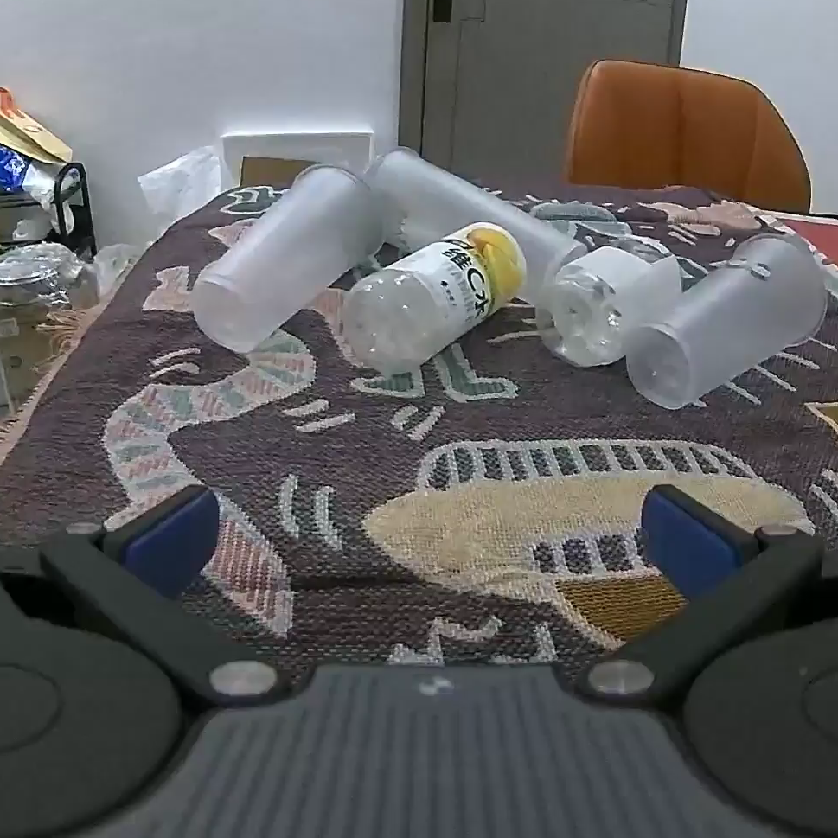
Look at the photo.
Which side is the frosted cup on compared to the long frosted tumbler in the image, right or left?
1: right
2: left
1: right
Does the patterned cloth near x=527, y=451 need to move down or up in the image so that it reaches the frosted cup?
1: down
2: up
2: up
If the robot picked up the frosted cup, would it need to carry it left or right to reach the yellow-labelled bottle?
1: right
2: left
2: left
